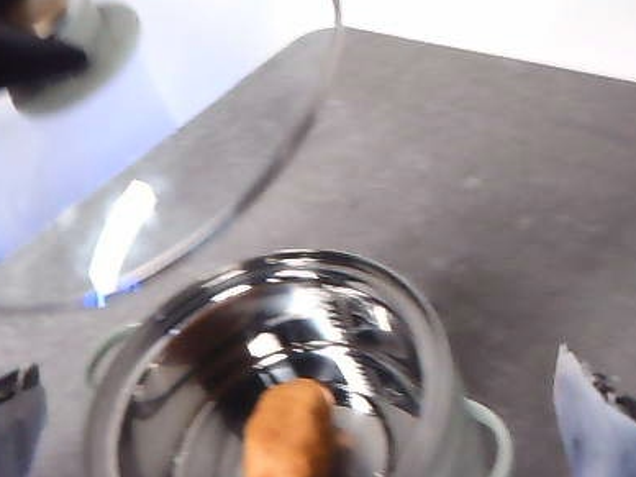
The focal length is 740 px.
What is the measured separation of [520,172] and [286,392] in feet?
1.195

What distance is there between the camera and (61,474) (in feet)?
2.020

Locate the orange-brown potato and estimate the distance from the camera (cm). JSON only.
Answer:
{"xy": [289, 446], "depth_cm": 45.7}

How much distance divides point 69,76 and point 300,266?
237 mm

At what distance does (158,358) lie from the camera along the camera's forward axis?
512 mm

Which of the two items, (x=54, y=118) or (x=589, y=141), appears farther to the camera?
(x=589, y=141)

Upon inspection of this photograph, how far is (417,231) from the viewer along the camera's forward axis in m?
0.709

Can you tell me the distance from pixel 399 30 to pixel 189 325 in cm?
61.0

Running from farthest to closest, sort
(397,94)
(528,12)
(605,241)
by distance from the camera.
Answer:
(397,94) → (528,12) → (605,241)

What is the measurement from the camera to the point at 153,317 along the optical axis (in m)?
0.517

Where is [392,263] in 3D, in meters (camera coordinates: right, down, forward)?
(0.069, 0.023, 0.688)

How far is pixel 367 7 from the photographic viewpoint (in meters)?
1.000

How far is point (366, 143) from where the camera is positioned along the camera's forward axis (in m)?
0.835

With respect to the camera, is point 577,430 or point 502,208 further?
point 502,208

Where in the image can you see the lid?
(148, 97)

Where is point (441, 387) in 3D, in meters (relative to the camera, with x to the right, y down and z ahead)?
(0.071, 0.086, 0.424)

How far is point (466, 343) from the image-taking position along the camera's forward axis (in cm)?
60.0

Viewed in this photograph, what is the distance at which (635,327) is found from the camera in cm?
56.8

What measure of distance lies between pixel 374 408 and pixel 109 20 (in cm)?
34.0
